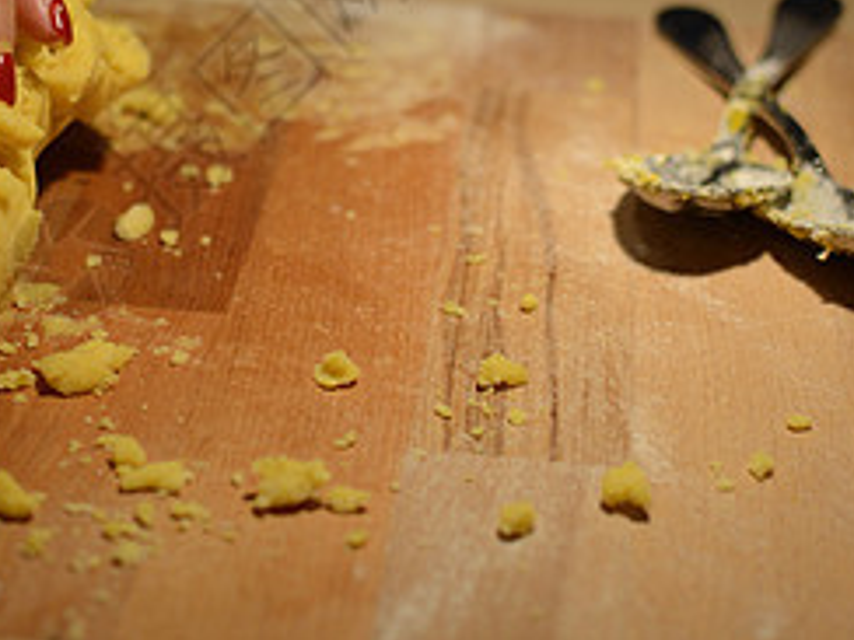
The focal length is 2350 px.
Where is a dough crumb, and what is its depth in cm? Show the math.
Position in the image: (85, 368)
Edges: (43, 379), (134, 351)
Size in the image = sqrt((134 - 43)^2 + (379 - 351)^2) = 95 px
Actual size: about 3.0 cm
Distance from the camera = focal length * actual size / size in the image = 2350 * 3.0 / 95 = 74.2 cm
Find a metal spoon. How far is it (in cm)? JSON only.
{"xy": [817, 183], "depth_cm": 80.4}
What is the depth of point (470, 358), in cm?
75.0
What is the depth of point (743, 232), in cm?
80.5
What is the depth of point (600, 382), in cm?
73.9
